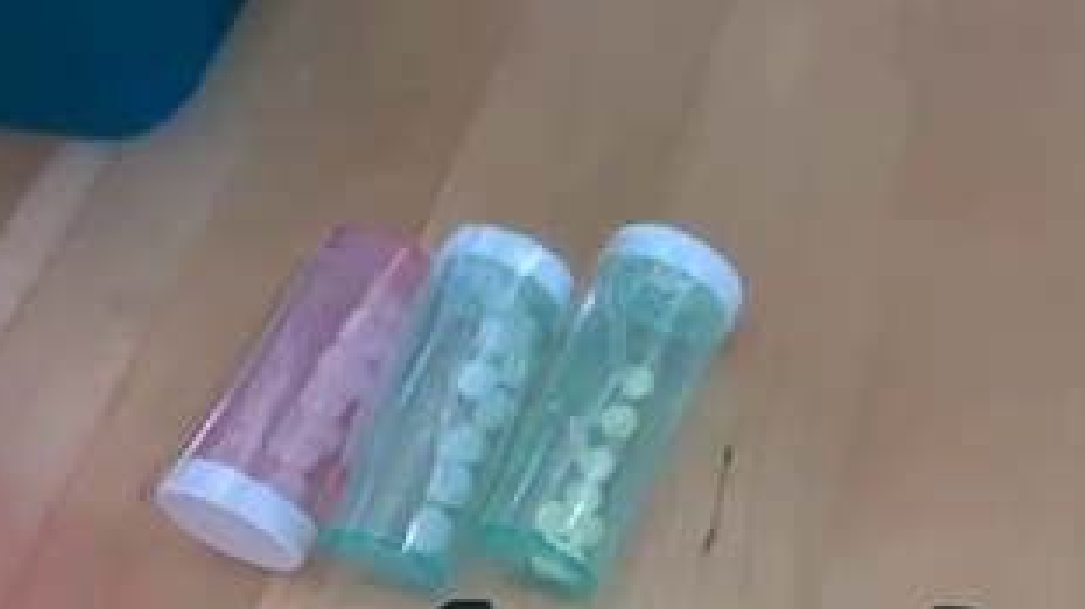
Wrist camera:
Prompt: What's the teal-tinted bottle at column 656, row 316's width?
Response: About 24 millimetres

